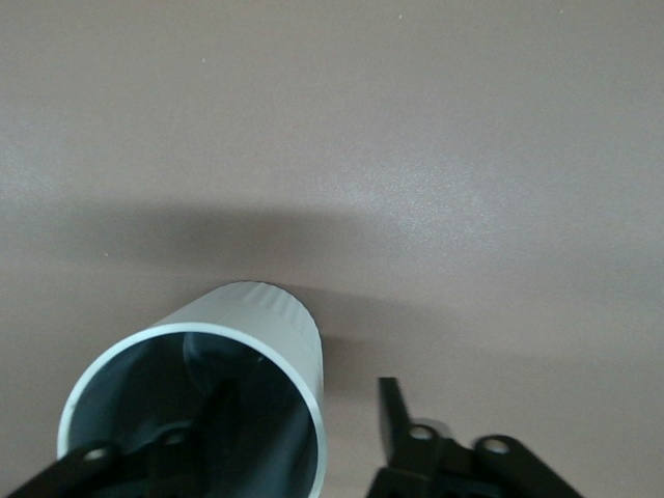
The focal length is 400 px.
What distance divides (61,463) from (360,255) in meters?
0.147

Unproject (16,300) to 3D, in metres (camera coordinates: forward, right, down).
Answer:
(0.212, -0.170, 0.027)

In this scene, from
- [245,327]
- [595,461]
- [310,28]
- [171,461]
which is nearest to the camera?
[171,461]

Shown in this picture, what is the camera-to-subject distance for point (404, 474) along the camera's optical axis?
0.090 meters

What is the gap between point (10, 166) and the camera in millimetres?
206

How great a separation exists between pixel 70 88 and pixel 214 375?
6.51 inches

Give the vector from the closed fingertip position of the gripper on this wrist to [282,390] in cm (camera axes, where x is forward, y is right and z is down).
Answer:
(4.3, -1.6, 1.3)

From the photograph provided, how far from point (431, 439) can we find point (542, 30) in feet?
0.667

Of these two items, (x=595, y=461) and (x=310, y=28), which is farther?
(x=595, y=461)

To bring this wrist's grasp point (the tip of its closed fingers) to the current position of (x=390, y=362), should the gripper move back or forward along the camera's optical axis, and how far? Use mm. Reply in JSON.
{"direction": "forward", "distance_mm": 53}

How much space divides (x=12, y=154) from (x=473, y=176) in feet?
0.782

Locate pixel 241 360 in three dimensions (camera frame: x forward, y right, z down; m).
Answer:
(0.213, -0.050, 0.058)

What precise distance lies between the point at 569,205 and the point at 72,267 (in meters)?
0.264

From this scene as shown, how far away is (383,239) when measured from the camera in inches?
8.29

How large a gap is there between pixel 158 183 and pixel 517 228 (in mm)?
189

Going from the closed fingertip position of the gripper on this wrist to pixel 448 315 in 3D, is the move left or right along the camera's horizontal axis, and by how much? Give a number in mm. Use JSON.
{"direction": "right", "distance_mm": 72}

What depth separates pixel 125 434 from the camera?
0.518ft

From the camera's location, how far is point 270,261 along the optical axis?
211mm

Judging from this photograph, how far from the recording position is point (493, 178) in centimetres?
20.8

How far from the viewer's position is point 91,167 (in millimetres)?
206

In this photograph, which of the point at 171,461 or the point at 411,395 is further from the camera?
the point at 411,395

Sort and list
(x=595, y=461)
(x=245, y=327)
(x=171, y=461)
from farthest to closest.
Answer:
(x=595, y=461) > (x=245, y=327) > (x=171, y=461)

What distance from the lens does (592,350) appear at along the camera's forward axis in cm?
21.7

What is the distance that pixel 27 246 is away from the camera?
209 mm

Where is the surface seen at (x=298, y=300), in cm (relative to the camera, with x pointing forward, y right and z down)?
(21.2, -1.9, 2.6)

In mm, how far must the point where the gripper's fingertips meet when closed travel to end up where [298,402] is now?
32

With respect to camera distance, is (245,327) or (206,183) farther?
(206,183)
